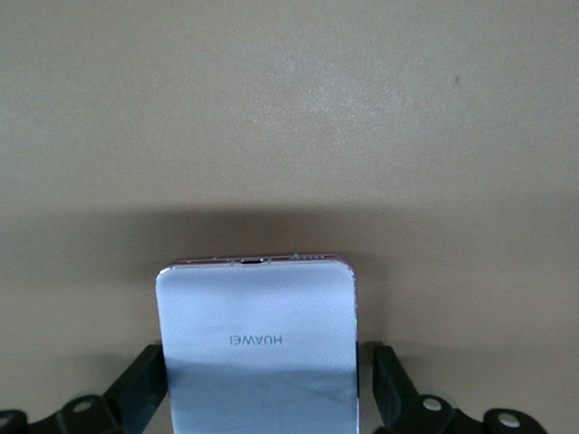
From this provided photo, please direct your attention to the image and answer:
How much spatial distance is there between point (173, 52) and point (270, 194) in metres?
0.064

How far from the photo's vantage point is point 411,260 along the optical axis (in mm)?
141

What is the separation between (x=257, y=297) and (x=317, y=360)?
1.27 inches

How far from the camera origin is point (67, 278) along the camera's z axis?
14.4cm

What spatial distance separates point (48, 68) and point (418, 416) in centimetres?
17.5

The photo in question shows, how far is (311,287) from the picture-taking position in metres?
0.125

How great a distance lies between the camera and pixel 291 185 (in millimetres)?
137

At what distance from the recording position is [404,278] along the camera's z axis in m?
0.142

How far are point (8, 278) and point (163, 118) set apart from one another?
0.307 feet

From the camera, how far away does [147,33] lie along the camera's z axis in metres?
0.130

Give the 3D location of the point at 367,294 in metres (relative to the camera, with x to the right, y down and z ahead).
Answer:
(0.031, 0.030, 0.144)

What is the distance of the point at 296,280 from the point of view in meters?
0.125

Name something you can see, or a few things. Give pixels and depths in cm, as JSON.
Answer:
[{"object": "pale lilac-white phone", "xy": [258, 316], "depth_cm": 12.7}]

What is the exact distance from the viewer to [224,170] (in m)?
0.137

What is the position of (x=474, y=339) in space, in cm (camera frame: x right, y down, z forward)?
(7.6, 5.0, 14.5)
